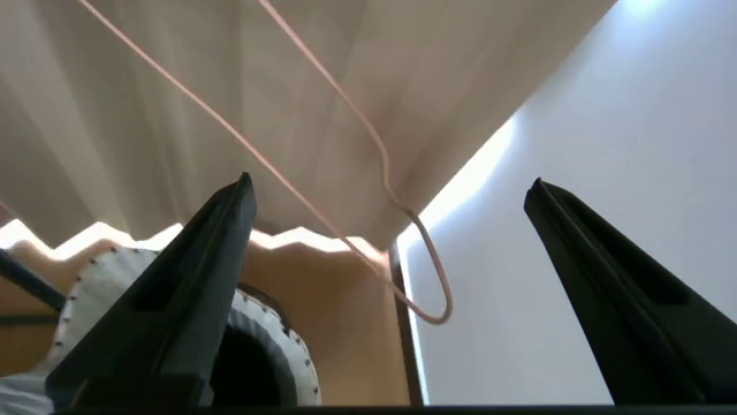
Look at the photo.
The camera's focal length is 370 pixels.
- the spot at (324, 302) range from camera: 112.0 centimetres.
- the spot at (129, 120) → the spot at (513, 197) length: 73.7 centimetres.
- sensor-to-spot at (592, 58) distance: 60.9 centimetres.
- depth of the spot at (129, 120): 65.0 centimetres.
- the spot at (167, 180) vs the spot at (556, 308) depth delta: 16.3 centimetres.
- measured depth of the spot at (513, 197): 76.4 centimetres.
